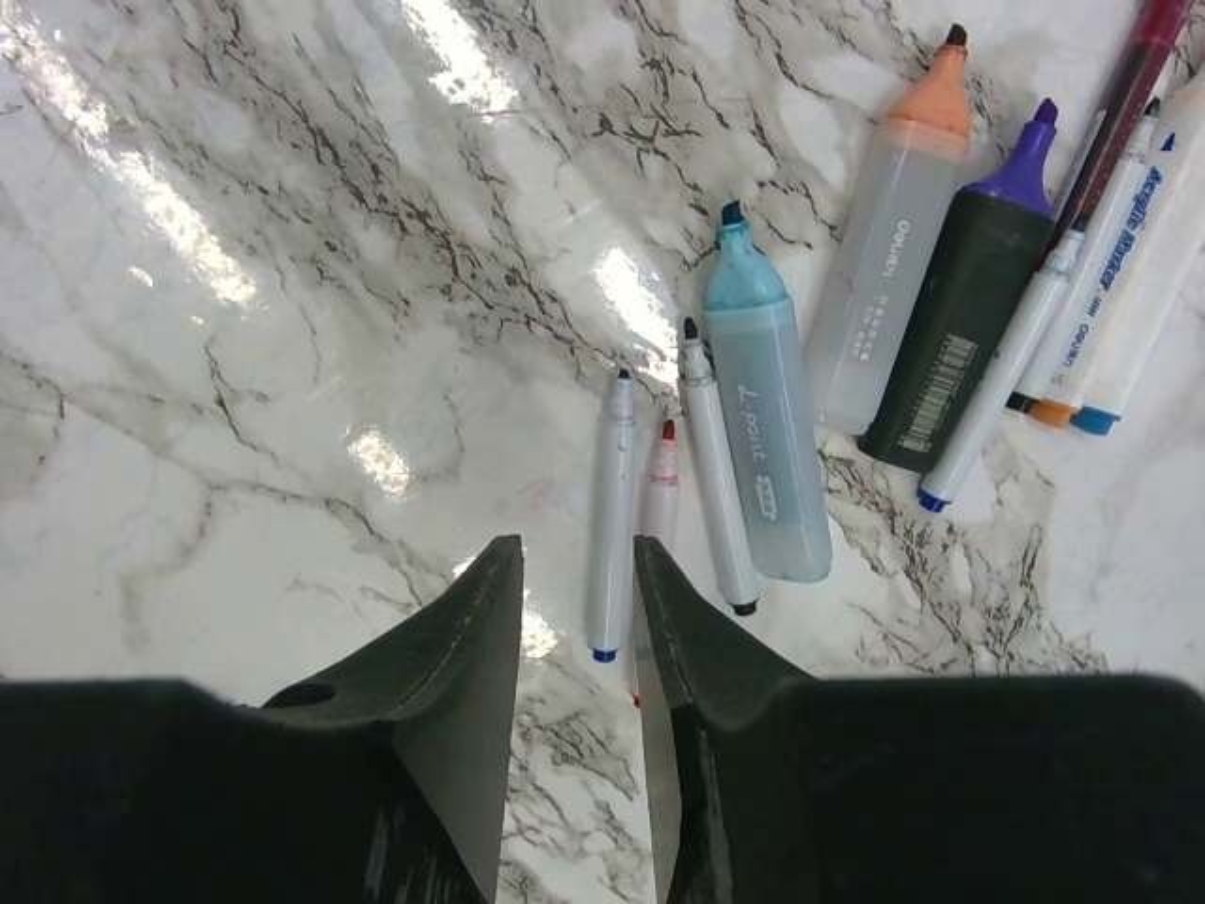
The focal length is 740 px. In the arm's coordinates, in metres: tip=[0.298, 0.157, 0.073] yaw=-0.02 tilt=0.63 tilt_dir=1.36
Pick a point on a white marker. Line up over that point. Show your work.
White marker: pixel (609, 594)
Going straight down, the gripper lands at: (556, 473)
Error right in the image ~ 0.014 m
Error up in the image ~ -0.035 m
Image right, in the arm's axes = (cos(yaw), sin(yaw)) = (cos(-0.02), sin(-0.02)) = (1.000, -0.020)
Image up, in the arm's axes = (-sin(yaw), cos(yaw)) = (0.020, 1.000)
Move = error right * image right + error up * image up = 0.014 * (1.000, -0.020) + (-0.035) * (0.020, 1.000) = (0.013, -0.035) m
New position = tip + move = (0.298, 0.157) + (0.013, -0.035) = (0.311, 0.122) m
Length of the move = sqrt(0.013**2 + (-0.035)**2) = 0.037 m
Already lined up (within 0.02 m)? 0.037 >= 0.02, so no
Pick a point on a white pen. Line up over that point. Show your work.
White pen: pixel (1040, 306)
Going straight down, the gripper lands at: (556, 473)
Error right in the image ~ 0.127 m
Error up in the image ~ 0.045 m
Image right, in the arm's axes = (cos(yaw), sin(yaw)) = (cos(-0.02), sin(-0.02)) = (1.000, -0.020)
Image up, in the arm's axes = (-sin(yaw), cos(yaw)) = (0.020, 1.000)
Move = error right * image right + error up * image up = 0.127 * (1.000, -0.020) + 0.045 * (0.020, 1.000) = (0.128, 0.042) m
New position = tip + move = (0.298, 0.157) + (0.128, 0.042) = (0.426, 0.199) m
Length of the move = sqrt(0.128**2 + 0.042**2) = 0.135 m
Already lined up (within 0.02 m)? 0.135 >= 0.02, so no
